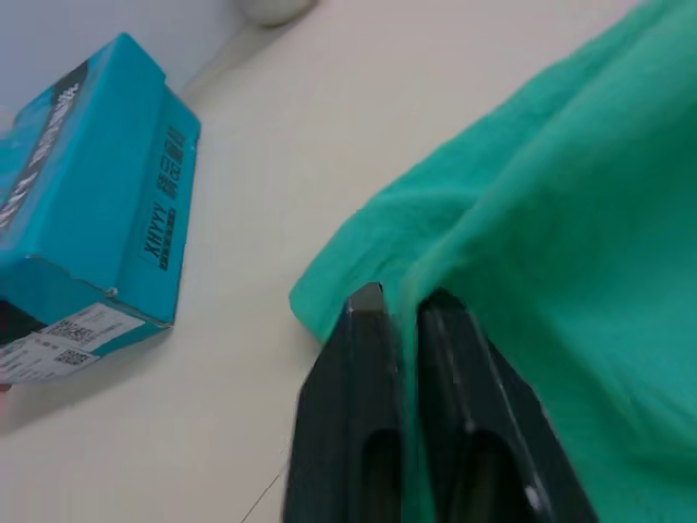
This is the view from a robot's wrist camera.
How far is pixel (120, 275) from where the picture was taken in cm? A rough figure will do. Digits only.

24

Check whether the distance from the camera to pixel (651, 390) is below 20 cm. Write 1 for yes and 0 for no.

1

Tell me: pixel (352, 323) or pixel (370, 253), which is nearer the camera?

pixel (352, 323)

Figure out whether pixel (408, 503) or pixel (43, 130) is nearer the camera.

pixel (408, 503)

How far apart, point to point, are pixel (352, 323) and pixel (408, 503) in cm? A rough figure will do. Digits only.

3

Let me know the depth of pixel (436, 319). Report lengths in cm. A rough figure will do. Digits only.

7

Give the 3D distance separating pixel (43, 130) and pixel (436, 319). Report lengths in cm. A rough figure will do. Digits only.

36

